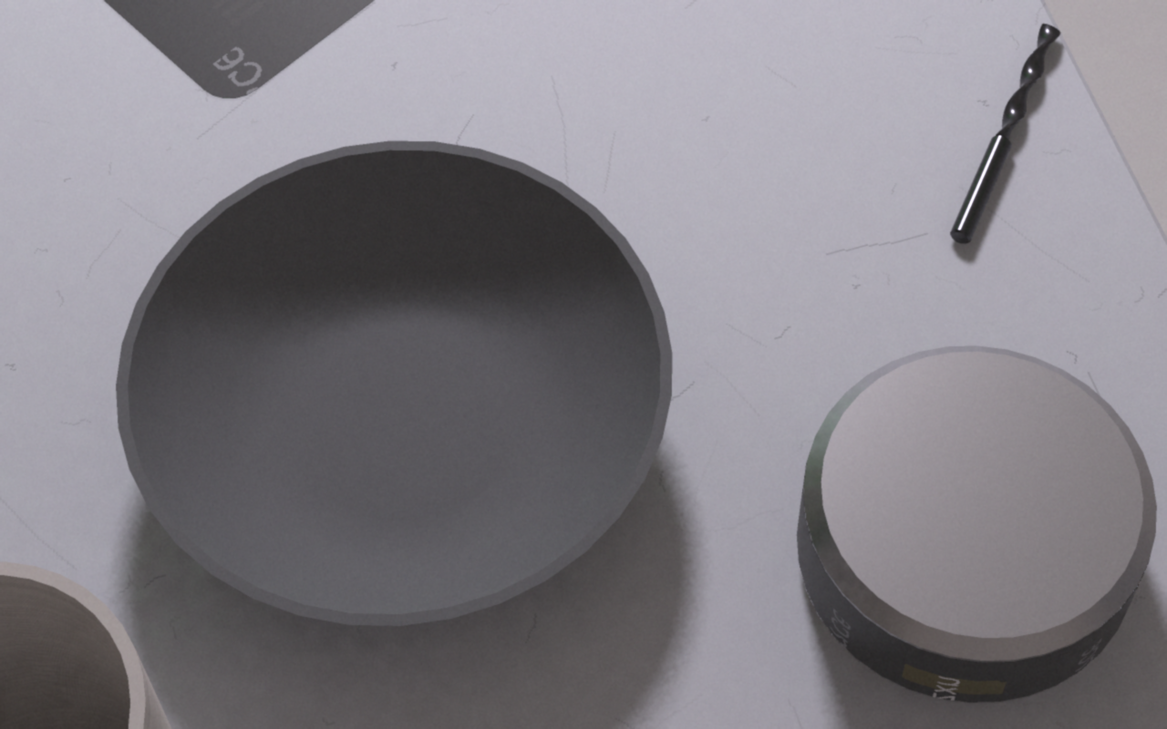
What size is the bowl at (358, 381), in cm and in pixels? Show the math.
Real size ≈ 13.8 cm
Opposite edges: (117, 377), (671, 388)
Size in the image = √((671 − 117)² + (388 − 377)²) = 554 px
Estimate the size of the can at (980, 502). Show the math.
Real size ≈ 8.8 cm
Opposite edges: (953, 701), (1001, 349)
Size in the image = √((1001 − 953)² + (701 − 349)²) = 355 px
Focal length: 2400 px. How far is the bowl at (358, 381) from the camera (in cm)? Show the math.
Distance = focal length × real size ÷ size in the image = 2400 × 13.8 ÷ 554 = 59.8 cm
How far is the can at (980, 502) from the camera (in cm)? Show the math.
Distance = focal length × real size ÷ size in the image = 2400 × 8.8 ÷ 355 = 59.5 cm
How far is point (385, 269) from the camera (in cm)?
64.3
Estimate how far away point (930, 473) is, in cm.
58.0
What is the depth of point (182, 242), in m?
0.62
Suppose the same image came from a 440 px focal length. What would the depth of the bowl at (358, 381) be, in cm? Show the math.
Distance = focal length × real size ÷ size in the image = 440 × 13.8 ÷ 554 = 11.0 cm
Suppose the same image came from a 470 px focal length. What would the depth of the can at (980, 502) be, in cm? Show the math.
Distance = focal length × real size ÷ size in the image = 470 × 8.8 ÷ 355 = 11.7 cm
